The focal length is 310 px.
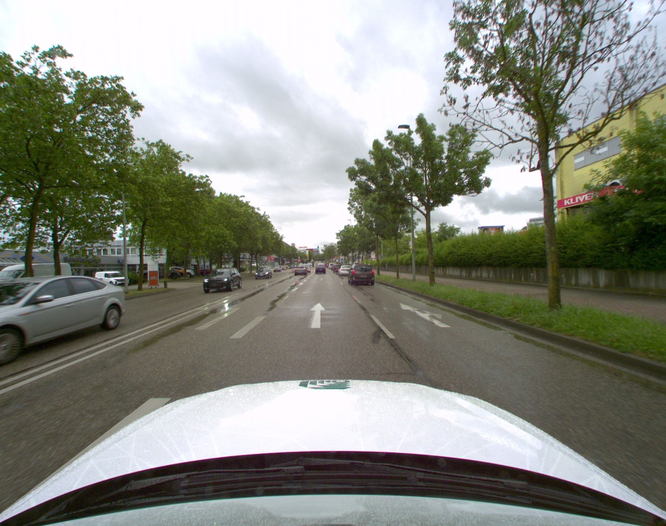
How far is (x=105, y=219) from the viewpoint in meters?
20.2

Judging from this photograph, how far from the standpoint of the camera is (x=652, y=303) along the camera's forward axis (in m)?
9.31

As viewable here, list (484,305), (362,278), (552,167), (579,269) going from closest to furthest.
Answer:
(552,167), (484,305), (579,269), (362,278)

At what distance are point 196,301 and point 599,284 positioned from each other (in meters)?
17.5

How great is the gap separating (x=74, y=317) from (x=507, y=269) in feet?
69.0

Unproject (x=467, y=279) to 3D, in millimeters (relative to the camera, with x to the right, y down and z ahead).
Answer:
(9696, 1155, 22944)

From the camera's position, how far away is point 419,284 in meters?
17.7

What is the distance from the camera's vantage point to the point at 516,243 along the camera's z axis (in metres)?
18.0

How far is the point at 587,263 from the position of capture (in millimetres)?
13518

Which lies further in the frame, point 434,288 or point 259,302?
point 434,288

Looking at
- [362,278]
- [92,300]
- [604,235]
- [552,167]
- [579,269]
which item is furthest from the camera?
[362,278]

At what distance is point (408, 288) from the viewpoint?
59.2 feet

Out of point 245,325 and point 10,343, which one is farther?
point 245,325

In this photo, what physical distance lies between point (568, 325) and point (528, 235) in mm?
12667

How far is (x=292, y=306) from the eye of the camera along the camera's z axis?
38.4ft

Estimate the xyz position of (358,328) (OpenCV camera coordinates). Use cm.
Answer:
(60, 157, 758)

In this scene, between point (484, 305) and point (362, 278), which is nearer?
point (484, 305)

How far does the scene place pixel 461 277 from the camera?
25.6m

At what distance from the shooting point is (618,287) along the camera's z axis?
12.5 meters

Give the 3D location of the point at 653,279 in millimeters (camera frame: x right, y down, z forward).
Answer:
(11018, 547, 11182)

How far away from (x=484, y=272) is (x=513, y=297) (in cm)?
1378

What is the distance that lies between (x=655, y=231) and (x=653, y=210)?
191cm

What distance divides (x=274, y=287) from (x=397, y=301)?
34.8ft
